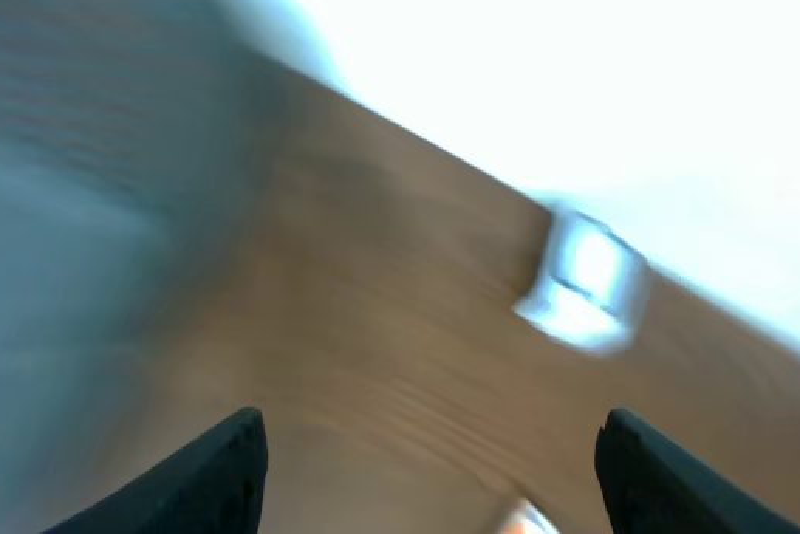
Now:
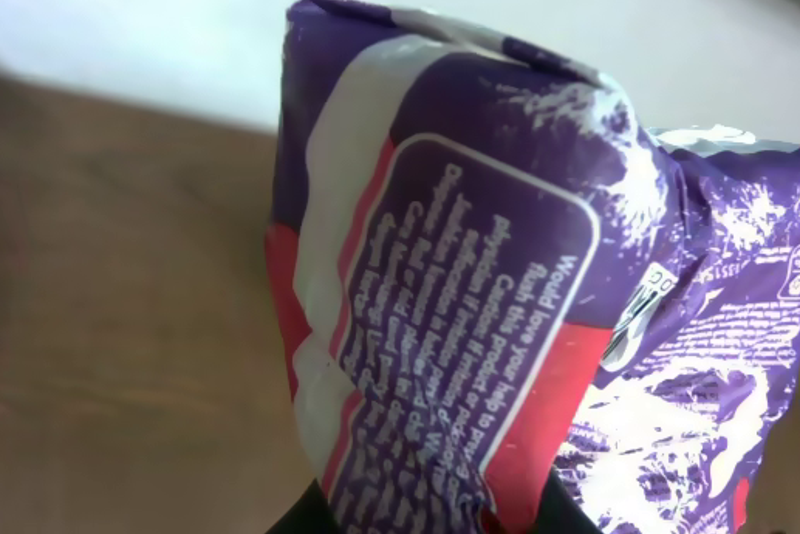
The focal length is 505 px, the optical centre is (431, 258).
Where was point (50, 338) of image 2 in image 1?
[280, 333]
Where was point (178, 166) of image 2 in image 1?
[421, 194]
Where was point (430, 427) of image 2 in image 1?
moved
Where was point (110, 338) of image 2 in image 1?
[325, 350]
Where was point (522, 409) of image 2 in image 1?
moved
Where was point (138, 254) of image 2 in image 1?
[367, 274]
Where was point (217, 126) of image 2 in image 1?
[463, 162]
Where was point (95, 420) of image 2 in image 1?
[294, 427]
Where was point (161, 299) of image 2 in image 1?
[375, 326]
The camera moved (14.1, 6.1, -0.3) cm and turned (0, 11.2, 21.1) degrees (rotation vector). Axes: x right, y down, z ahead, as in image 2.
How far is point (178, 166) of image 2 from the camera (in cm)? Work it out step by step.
Same point in image 1: (421, 194)
Lens distortion: small
Without the rotation = (421, 194) rotated by (0, -11.2, -21.1) degrees = (300, 219)
Disparity in x = 300 - 178 = 122 px
Pixels from centre = 300 - 431 = -131 px
Depth = (focal length * move right - pixels from centre * move ahead) / disparity = (505 * 14.1 - (-131) * (-0.3)) / 122 = (7120.5 - 39.3) / 122 = 7081.2 / 122 = 58.0 cm
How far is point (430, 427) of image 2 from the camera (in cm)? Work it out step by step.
Same point in image 1: it moved, so can't triangulate
Estimated depth ~ 6.2 cm
